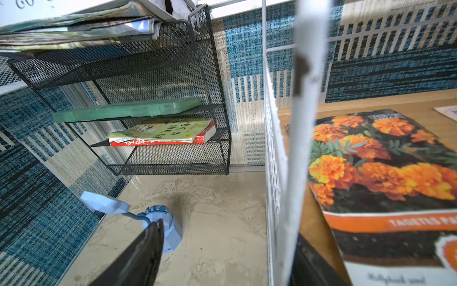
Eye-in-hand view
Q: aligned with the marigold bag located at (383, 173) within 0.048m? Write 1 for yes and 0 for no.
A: 0
